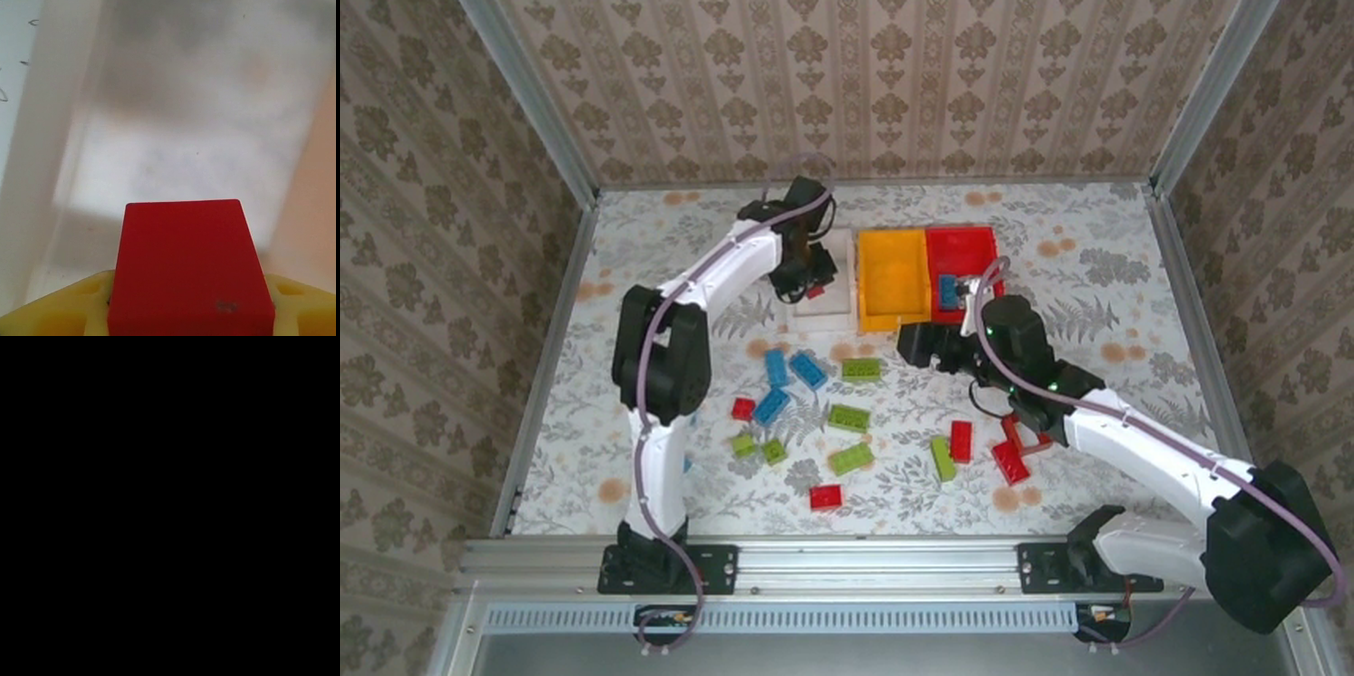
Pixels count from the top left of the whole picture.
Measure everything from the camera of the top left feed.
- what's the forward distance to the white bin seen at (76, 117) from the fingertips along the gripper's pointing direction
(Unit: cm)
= 6.8
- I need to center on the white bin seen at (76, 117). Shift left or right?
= left
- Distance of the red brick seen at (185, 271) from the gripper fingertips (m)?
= 0.022
